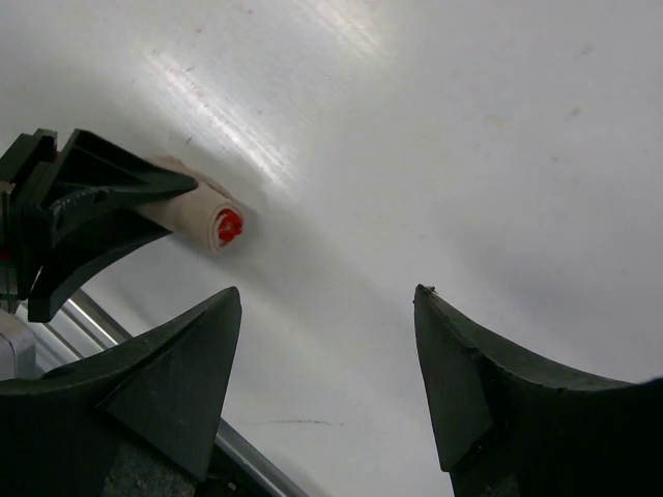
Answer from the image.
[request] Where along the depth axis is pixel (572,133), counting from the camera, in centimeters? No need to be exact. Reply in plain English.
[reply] In camera coordinates, pixel (572,133) has a depth of 26 cm.
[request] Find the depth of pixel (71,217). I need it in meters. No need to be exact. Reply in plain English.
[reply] From the lens, pixel (71,217) is about 0.21 m away.
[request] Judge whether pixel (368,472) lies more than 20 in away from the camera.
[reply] No.
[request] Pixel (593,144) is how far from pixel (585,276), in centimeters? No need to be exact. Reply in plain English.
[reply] Pixel (585,276) and pixel (593,144) sit about 9 cm from each other.
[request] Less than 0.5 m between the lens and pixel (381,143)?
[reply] Yes.
